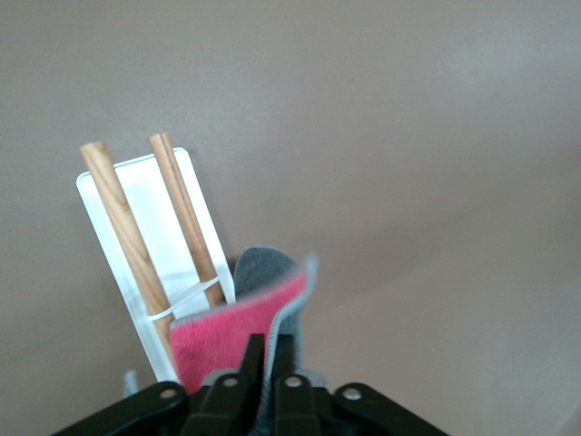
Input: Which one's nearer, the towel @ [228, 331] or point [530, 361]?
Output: the towel @ [228, 331]
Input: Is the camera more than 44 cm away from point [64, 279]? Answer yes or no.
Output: no
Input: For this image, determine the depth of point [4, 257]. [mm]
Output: around 311 mm
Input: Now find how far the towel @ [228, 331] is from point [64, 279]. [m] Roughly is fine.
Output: around 0.23 m
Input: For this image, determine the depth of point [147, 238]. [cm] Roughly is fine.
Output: around 35 cm
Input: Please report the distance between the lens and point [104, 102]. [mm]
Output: around 335 mm
